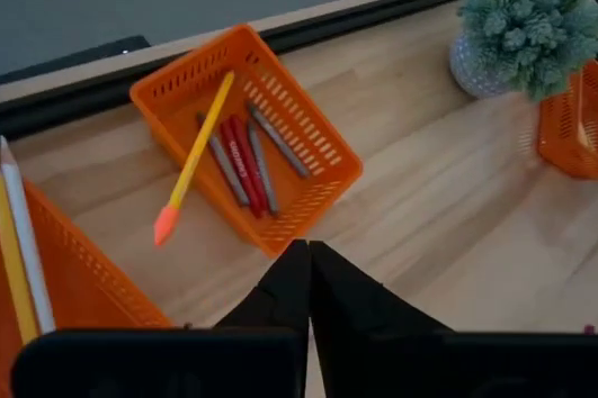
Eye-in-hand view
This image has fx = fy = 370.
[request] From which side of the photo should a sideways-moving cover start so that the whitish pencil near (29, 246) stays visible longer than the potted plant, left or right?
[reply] right
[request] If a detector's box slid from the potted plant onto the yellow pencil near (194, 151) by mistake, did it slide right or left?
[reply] left
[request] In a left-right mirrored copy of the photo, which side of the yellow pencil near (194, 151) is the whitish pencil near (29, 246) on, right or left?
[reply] right
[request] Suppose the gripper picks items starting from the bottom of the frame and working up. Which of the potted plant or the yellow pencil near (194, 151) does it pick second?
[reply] the potted plant
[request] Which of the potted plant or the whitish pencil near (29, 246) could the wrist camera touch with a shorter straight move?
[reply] the whitish pencil
